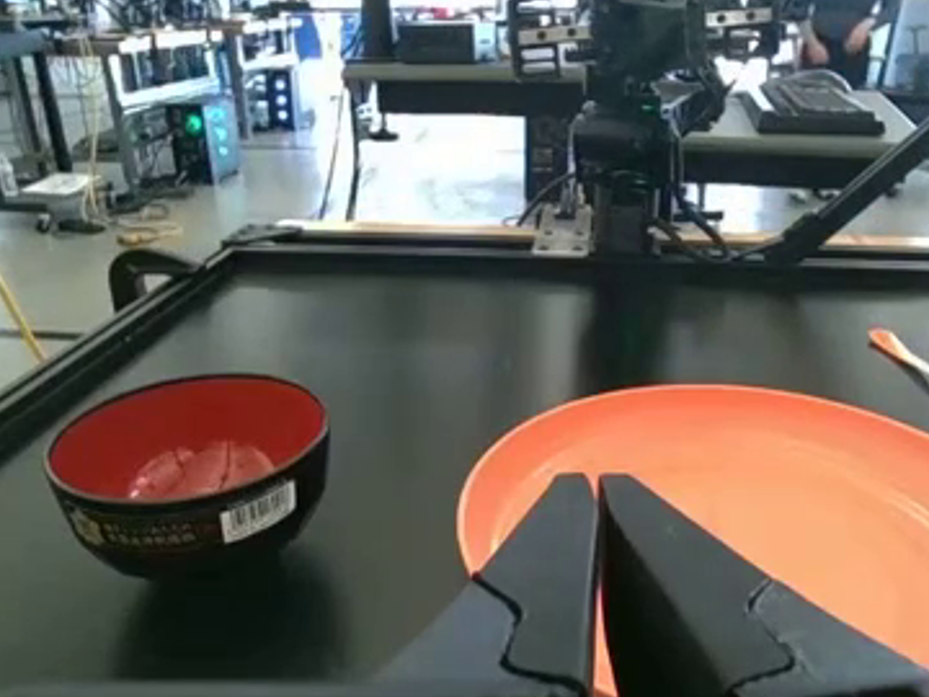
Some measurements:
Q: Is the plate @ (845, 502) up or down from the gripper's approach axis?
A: Down
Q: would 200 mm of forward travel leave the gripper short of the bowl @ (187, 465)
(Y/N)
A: Y
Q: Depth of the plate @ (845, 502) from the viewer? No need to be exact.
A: 404 mm
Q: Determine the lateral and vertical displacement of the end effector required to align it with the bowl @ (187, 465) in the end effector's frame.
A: 167 mm left, then 118 mm down
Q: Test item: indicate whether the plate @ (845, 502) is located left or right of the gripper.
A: Right
